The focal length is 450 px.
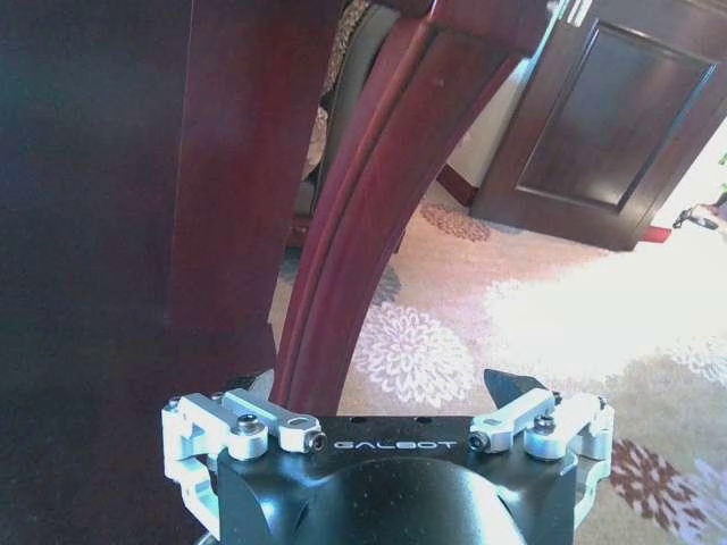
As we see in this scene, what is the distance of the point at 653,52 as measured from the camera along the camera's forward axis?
1590 millimetres

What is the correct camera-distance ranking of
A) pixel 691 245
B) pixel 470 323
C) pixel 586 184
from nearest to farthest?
pixel 470 323
pixel 586 184
pixel 691 245

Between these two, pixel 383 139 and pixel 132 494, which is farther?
pixel 132 494

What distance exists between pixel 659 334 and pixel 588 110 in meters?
0.861

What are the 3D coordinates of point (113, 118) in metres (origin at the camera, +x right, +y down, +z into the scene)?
(-0.336, -0.215, 0.604)

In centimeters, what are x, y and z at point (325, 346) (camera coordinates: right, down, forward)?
(-3.1, 6.8, 42.2)

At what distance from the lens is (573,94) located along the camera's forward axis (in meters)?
1.645

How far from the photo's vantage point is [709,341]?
155.0 centimetres

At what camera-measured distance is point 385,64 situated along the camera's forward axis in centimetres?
25.2

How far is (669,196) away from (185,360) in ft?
7.247

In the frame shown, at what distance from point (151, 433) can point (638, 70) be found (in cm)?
192.2

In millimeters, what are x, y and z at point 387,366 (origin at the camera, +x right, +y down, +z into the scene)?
(65, 199, 975)

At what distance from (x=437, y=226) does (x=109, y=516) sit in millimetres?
1380

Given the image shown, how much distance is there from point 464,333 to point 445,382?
209 mm

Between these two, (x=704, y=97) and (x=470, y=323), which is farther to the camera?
(x=704, y=97)

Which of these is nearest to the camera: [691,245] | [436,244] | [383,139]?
[383,139]

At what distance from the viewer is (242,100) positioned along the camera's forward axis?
615mm

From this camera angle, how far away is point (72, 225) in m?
0.655

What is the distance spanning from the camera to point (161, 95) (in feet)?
1.960

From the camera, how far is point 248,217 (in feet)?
2.357

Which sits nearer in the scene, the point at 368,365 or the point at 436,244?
the point at 368,365

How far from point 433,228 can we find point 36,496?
1.375 m

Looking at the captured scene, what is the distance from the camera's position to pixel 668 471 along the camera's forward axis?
3.136 feet
